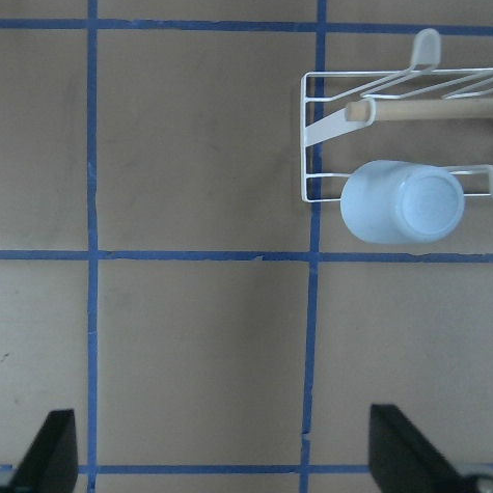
Along the tool's pointing axis, how far past the tip is the cup in cm? Reply in plain English.
=> 21.2 centimetres along the approach axis.
My fingers vs the cup: how far apart, left to right in cm? Reply in plain English.
=> Around 14.6 centimetres right.
Looking at this wrist-camera photo, should the end effector go up or down to be pointed right at the cup? Reply in plain English.
=> Up, in the camera frame.
